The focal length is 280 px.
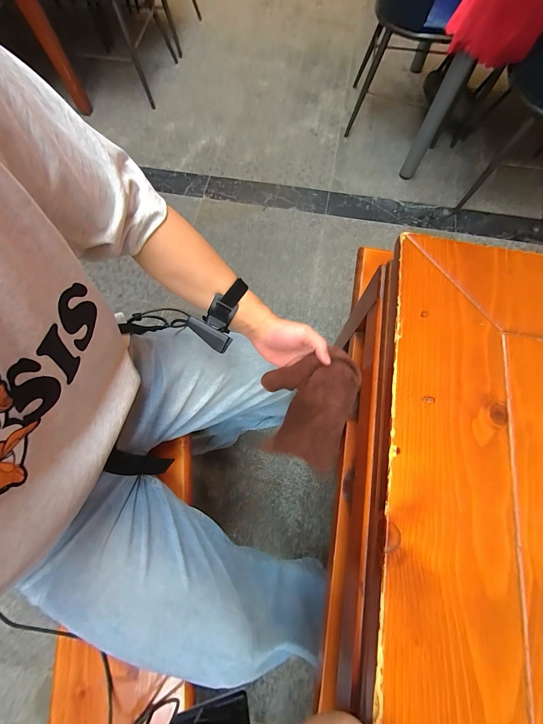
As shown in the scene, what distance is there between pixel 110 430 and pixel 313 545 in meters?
0.818

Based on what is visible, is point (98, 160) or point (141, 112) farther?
point (141, 112)

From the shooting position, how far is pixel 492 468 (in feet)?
0.897

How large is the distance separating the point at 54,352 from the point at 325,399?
0.328 metres

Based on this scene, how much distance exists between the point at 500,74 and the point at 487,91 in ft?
0.550

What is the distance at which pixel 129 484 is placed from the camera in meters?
0.458

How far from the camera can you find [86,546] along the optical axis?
1.302ft

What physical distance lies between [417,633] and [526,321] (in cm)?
33.3

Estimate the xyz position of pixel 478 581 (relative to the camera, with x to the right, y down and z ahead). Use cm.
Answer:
(17.8, 18.9, 24.3)

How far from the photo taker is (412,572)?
0.246 m

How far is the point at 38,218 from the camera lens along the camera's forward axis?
228 mm

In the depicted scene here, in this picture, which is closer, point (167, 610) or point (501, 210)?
point (167, 610)

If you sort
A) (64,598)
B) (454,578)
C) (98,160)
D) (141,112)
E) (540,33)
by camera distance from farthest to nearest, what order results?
1. (141,112)
2. (540,33)
3. (64,598)
4. (98,160)
5. (454,578)

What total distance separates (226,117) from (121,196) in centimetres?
159.4

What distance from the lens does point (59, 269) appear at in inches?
10.32

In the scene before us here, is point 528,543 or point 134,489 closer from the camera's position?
point 528,543

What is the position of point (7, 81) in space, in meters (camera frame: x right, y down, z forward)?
(-0.188, -0.200, 0.201)

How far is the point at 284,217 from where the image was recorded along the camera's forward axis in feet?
4.211

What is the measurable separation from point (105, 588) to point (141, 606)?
55mm

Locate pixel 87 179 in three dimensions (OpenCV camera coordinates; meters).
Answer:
(-0.172, -0.171, 0.265)

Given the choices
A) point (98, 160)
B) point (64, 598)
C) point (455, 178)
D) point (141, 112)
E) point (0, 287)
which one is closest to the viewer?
point (0, 287)

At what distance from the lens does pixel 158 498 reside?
480mm

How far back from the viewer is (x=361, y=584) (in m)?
0.295
